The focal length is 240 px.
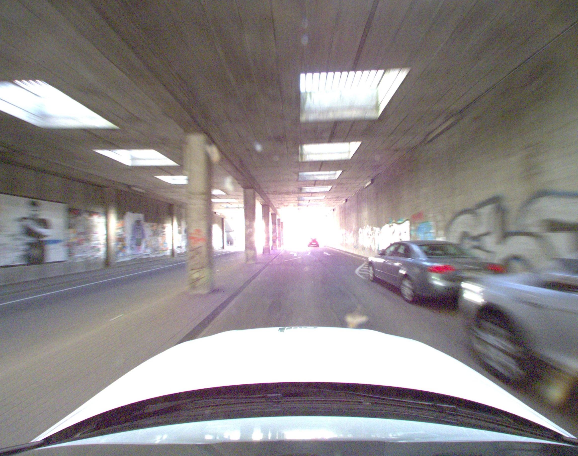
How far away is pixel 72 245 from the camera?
11772mm

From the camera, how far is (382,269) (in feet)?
22.4

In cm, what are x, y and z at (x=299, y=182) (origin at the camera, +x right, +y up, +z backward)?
(66, 279, -1506)

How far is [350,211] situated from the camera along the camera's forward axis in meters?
21.6

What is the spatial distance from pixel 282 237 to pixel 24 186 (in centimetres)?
3343

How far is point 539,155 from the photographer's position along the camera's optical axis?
4645 mm

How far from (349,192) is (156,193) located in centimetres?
1469

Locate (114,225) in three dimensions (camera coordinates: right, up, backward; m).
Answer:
(-10.01, 0.10, -14.21)

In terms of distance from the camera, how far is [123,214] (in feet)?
49.8

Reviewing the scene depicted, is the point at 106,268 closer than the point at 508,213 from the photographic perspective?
No

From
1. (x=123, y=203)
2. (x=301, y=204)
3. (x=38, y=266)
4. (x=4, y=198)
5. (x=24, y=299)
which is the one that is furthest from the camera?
(x=301, y=204)

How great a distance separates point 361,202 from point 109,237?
16078mm

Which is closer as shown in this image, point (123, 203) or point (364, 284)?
point (364, 284)

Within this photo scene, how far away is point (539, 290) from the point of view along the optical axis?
2116 millimetres

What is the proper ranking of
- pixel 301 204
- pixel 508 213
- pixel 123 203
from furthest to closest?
1. pixel 301 204
2. pixel 123 203
3. pixel 508 213

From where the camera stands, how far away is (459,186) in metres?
6.99

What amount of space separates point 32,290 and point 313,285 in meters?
9.52

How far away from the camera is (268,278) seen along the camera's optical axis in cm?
871

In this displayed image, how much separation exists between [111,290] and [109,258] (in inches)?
290

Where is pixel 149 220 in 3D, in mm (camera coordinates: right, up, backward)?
(-10150, 501, -18000)

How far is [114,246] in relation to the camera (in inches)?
555

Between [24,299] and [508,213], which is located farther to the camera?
[24,299]

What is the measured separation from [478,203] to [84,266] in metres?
16.7
